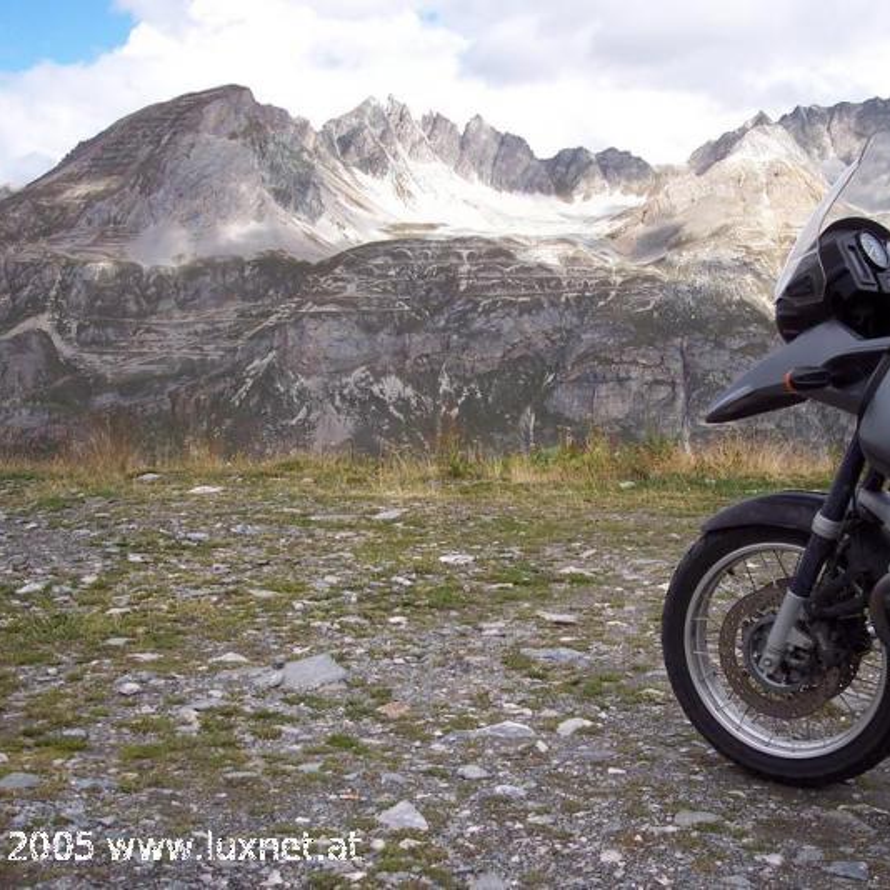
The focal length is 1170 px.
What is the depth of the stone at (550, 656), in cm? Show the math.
Endpoints: (522, 653), (588, 658)
Real span ≈ 33.1 cm
Span in the image = sqrt((588 - 522)^2 + (658 - 653)^2) = 66 px
Distance from the camera = focal length * real span / span in the image = 1170 * 33.1 / 66 = 586.8 cm
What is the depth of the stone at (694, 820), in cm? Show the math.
Endpoints: (673, 819), (722, 819)
Real span ≈ 16.6 cm
Span in the image = 722 - 673 = 49 px
Distance from the camera = focal length * real span / span in the image = 1170 * 16.6 / 49 = 396.4 cm
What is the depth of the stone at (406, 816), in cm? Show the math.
Endpoints: (376, 818), (426, 820)
Real span ≈ 16.2 cm
Span in the image = sqrt((426 - 376)^2 + (820 - 818)^2) = 50 px
Distance from the camera = focal length * real span / span in the image = 1170 * 16.2 / 50 = 379.1 cm
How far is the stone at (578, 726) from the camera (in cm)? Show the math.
Endpoints: (556, 734), (592, 720)
Real span ≈ 15.6 cm
Span in the image = sqrt((592 - 556)^2 + (734 - 720)^2) = 39 px
Distance from the camera = focal length * real span / span in the image = 1170 * 15.6 / 39 = 468.0 cm
